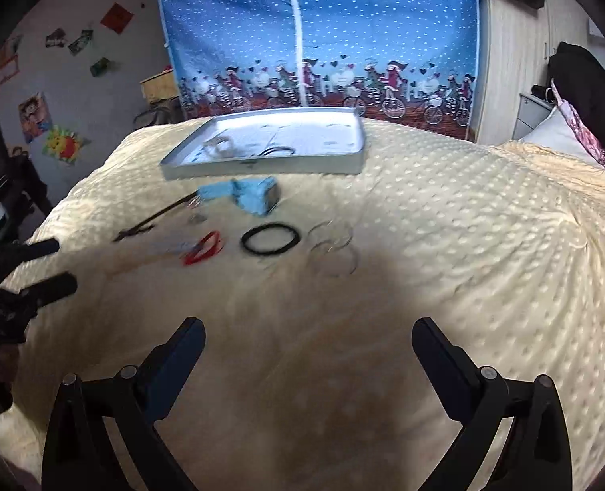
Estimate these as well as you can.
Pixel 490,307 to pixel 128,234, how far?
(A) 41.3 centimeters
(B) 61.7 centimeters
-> A
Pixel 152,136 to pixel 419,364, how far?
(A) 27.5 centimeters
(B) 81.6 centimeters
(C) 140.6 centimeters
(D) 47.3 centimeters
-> B
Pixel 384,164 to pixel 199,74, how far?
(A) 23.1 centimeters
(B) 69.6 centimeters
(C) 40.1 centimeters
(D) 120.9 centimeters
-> D
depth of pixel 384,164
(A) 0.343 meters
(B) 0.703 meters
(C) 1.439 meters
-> A
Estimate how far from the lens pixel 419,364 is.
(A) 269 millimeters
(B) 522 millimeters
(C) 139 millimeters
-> C
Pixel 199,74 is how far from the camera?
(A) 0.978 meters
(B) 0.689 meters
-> A
